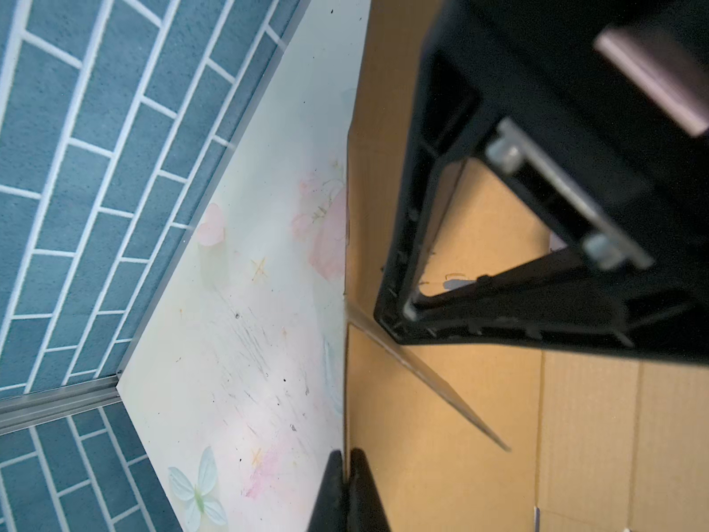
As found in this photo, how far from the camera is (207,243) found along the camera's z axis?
14.74 inches

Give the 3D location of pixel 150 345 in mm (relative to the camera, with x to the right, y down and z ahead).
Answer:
(-297, 109, 420)

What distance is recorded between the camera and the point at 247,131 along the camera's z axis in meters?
0.35

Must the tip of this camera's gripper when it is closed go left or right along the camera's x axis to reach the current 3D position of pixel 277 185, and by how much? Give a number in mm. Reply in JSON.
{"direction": "left", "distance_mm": 82}

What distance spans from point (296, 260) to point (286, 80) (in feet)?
0.60

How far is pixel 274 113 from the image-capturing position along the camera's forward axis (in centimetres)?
33.6

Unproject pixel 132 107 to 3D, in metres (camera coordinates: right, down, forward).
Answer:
(-0.217, -0.143, 0.294)

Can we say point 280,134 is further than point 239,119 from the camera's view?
No

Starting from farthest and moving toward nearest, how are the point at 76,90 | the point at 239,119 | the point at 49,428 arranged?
the point at 49,428 → the point at 239,119 → the point at 76,90

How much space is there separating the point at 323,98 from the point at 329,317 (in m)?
0.20

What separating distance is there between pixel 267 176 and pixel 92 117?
16.0 cm

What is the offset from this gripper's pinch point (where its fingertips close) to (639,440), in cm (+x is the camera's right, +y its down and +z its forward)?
(17.8, 4.4, 9.0)

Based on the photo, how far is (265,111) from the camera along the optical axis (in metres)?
0.34

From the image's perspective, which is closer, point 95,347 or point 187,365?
point 187,365

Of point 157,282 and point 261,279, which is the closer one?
point 261,279

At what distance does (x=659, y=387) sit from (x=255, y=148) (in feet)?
1.28

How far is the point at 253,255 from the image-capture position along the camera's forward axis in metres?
0.34

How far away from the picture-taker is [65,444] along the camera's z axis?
1.358 feet

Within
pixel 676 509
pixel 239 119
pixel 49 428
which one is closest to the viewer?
pixel 676 509

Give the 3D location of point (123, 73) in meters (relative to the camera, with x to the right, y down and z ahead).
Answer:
(-0.209, -0.162, 0.275)

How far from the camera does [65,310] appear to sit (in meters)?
0.37

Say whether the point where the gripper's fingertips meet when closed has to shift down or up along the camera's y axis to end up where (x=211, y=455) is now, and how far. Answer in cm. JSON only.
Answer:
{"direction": "down", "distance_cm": 16.2}

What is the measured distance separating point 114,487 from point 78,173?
1.384 feet

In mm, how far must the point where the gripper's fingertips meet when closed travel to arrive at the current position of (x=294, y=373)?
222

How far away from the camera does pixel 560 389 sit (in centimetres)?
20.0

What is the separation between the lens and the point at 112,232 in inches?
13.80

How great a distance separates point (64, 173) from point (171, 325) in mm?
199
